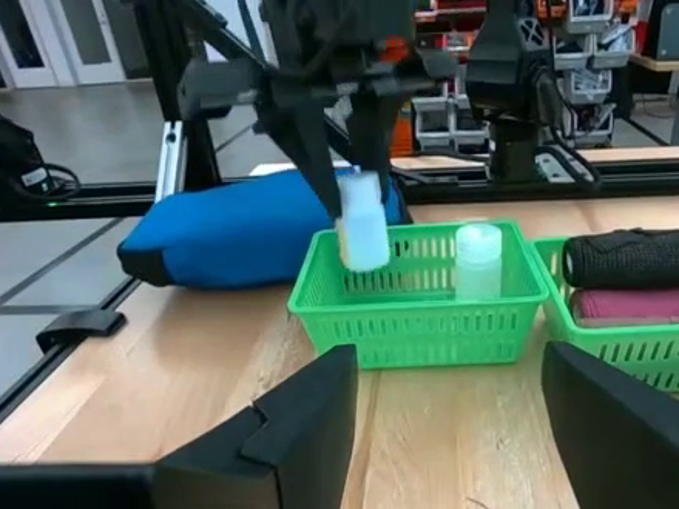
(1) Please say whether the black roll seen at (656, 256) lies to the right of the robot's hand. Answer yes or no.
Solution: yes
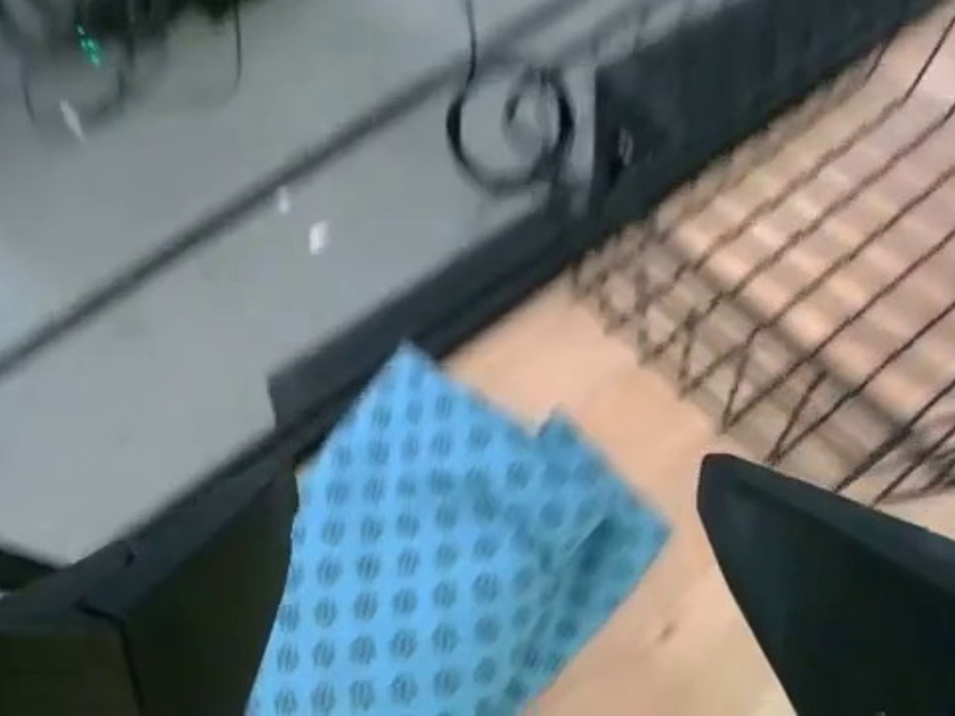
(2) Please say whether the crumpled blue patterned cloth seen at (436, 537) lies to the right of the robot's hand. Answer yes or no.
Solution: no
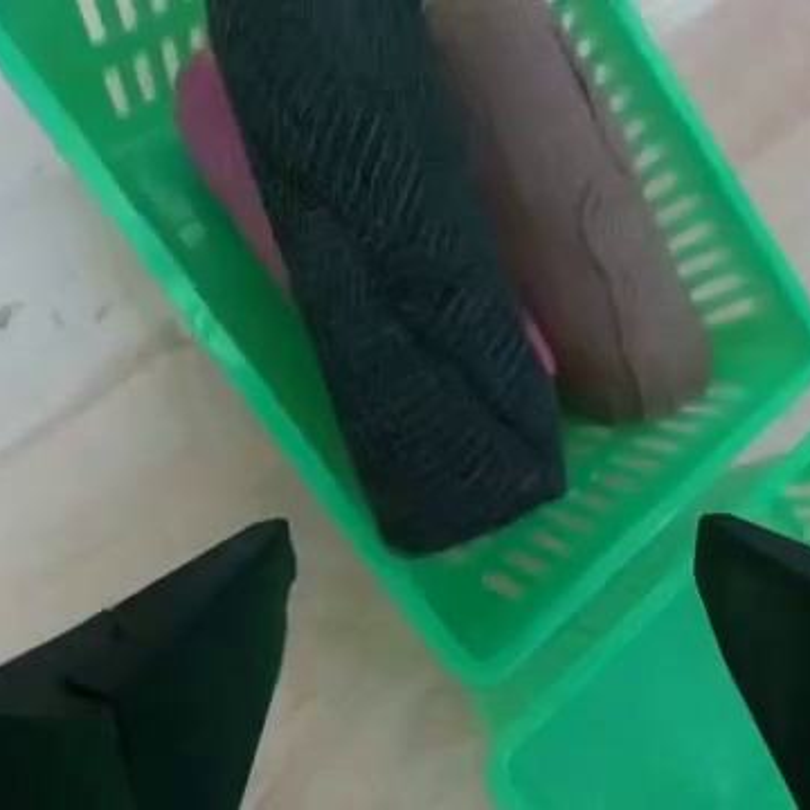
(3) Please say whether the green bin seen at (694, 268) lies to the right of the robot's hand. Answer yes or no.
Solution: yes
